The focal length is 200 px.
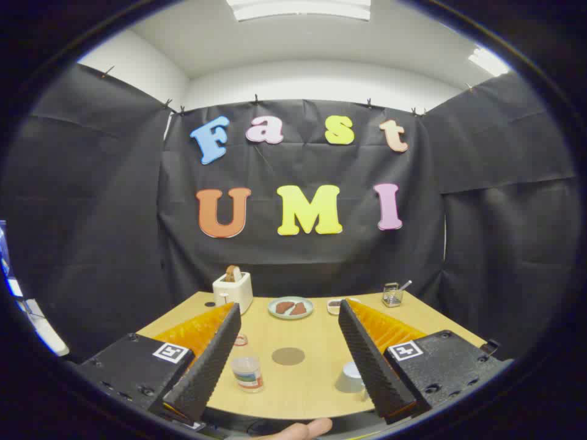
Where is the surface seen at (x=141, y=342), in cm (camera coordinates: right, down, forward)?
(-7.2, 6.6, 5.5)

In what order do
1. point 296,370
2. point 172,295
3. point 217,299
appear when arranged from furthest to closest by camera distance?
point 172,295, point 217,299, point 296,370

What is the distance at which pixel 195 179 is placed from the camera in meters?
1.074

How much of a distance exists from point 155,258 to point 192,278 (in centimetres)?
26.0

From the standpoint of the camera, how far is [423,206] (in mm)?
1076

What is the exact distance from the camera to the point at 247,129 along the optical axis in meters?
1.122

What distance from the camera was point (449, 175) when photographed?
0.989 meters

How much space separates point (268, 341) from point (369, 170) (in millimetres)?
1105

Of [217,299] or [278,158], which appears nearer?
[217,299]

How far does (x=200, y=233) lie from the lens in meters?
1.024

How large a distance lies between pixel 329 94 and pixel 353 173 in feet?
2.538

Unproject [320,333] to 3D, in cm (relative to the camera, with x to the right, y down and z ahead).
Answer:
(9.2, 42.9, 56.1)

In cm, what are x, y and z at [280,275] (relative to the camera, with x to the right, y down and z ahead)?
(-6.4, 33.2, 100.0)

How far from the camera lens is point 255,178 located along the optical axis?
3.552ft

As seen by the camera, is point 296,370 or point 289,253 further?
point 289,253

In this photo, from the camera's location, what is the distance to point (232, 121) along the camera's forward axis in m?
1.132

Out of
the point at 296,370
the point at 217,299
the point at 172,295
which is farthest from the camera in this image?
the point at 172,295

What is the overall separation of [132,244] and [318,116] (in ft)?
4.596

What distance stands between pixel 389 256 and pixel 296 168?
781mm

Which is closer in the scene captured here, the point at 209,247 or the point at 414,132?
the point at 209,247

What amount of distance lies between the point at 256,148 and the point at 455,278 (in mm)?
1521

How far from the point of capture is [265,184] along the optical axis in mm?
1078

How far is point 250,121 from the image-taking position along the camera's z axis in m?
1.132
